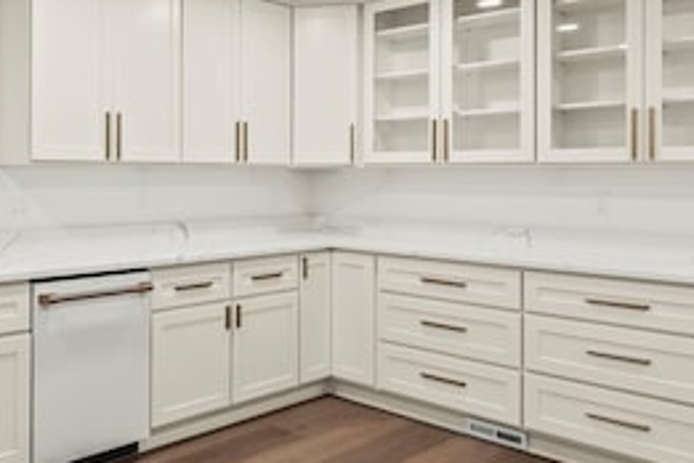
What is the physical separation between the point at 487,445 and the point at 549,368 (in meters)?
0.50

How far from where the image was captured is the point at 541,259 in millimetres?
3634

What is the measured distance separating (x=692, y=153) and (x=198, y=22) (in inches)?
95.6

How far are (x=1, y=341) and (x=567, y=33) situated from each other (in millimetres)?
3190

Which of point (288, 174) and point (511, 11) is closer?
point (511, 11)

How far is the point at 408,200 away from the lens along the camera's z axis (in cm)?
484

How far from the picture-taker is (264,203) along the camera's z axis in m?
4.82

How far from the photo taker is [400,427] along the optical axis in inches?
156

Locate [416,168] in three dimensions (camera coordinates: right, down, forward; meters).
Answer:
(0.38, -0.42, 4.78)

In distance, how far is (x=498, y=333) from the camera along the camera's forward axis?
3.74m

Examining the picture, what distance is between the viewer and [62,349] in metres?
2.81

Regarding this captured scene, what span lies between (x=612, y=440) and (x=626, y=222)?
3.83 ft

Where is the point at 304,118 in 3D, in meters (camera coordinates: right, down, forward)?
(-0.30, -0.73, 4.54)

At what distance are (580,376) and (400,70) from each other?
2014 millimetres

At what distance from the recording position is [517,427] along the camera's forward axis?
374cm

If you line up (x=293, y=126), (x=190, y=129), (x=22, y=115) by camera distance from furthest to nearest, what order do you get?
(x=293, y=126) → (x=190, y=129) → (x=22, y=115)

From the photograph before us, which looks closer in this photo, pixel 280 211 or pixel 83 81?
pixel 83 81

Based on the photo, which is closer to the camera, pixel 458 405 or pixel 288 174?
pixel 458 405

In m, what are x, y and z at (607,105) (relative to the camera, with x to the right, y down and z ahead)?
(1.20, -0.65, 3.91)

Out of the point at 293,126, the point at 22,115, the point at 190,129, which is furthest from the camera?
the point at 293,126

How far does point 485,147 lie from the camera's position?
14.1 ft

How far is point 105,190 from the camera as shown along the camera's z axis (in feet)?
12.2

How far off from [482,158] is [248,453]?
2.01 metres
